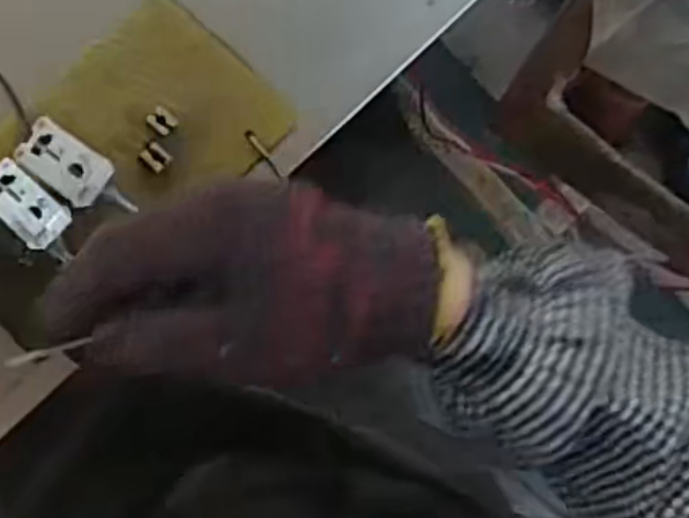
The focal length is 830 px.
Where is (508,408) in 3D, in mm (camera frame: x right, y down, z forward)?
(59, 56, 329)

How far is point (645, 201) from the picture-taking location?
0.654 metres

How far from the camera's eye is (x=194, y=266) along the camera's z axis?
1.007ft

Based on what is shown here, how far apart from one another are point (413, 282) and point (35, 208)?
159 mm

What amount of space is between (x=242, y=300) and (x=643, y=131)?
0.469 meters

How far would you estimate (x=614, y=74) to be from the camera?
2.182 feet

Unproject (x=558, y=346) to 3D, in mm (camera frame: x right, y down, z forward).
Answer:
(74, 32, 317)

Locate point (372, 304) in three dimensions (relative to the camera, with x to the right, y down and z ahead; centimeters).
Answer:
(0.8, 1.7, 30.9)

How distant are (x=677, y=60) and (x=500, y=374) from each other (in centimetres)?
39.2

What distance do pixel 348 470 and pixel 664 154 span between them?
0.378 metres

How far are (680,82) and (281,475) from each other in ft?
1.326

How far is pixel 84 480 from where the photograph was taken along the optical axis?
0.459 meters

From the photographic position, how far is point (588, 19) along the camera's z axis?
601mm

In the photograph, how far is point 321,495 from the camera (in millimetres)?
443

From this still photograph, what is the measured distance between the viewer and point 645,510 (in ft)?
1.117

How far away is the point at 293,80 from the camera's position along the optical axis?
0.606 meters

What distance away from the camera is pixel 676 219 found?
64.3 cm
